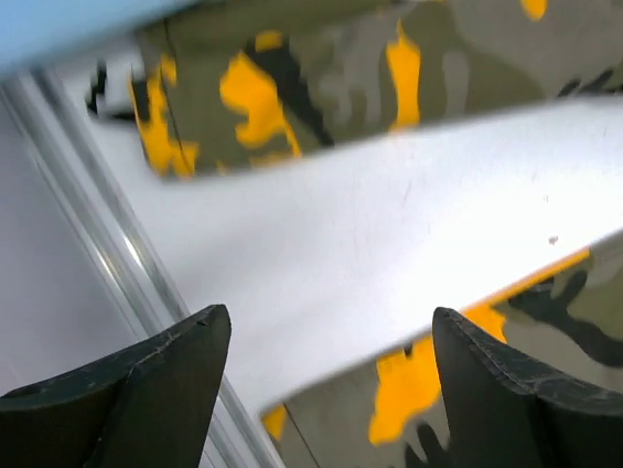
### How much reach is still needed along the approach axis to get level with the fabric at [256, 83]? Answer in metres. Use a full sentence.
The approach-axis offset between the TCP and the fabric at [256, 83] is 0.169 metres.

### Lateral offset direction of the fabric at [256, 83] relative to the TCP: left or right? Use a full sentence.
In this image, the fabric at [256, 83] sits on the gripper's left.

